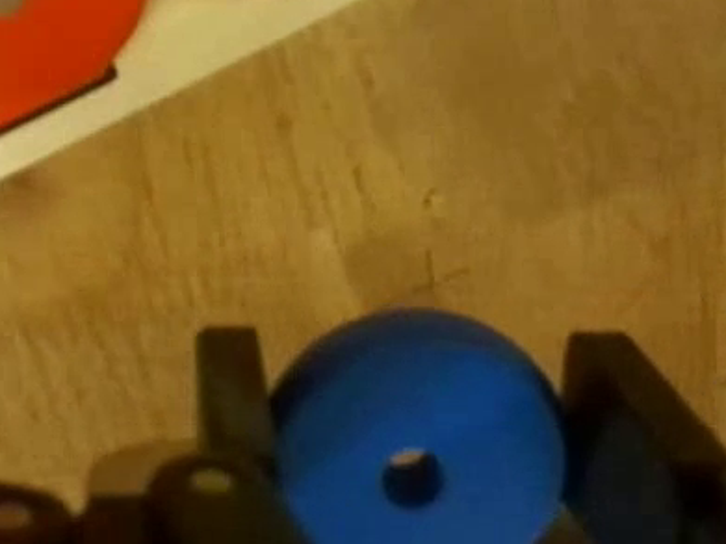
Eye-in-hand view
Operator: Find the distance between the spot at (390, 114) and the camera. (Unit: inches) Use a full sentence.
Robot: Relative to the camera, the spot at (390, 114) sits at a depth of 8.2 in.
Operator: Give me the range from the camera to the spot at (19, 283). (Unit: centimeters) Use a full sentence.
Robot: The distance between the lens and the spot at (19, 283) is 20.3 cm.
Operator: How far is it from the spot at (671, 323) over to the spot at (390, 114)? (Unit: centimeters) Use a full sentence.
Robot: The segment joining the spot at (671, 323) and the spot at (390, 114) has a length of 5.9 cm.
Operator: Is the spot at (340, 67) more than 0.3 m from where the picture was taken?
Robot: nope
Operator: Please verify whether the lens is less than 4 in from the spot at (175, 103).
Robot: nope
